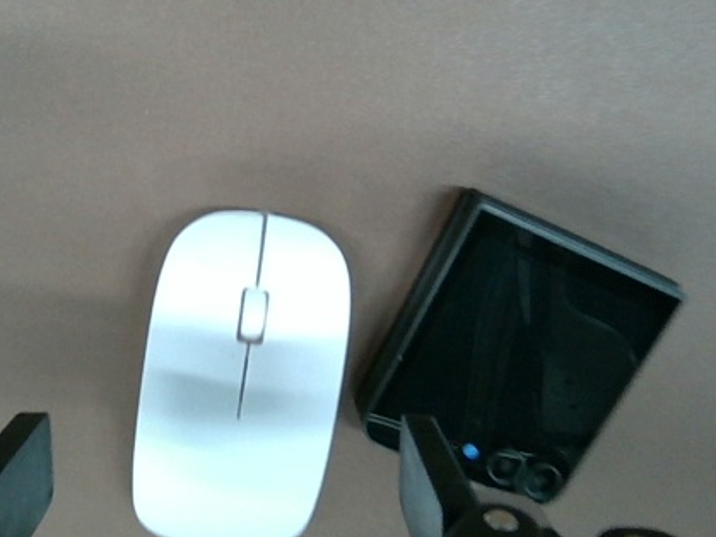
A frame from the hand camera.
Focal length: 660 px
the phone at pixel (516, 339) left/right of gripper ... right
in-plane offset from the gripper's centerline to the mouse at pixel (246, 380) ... 5 mm to the right; 13 mm up
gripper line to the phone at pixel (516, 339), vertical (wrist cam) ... 22 mm up
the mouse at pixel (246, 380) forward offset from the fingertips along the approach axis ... 20 mm
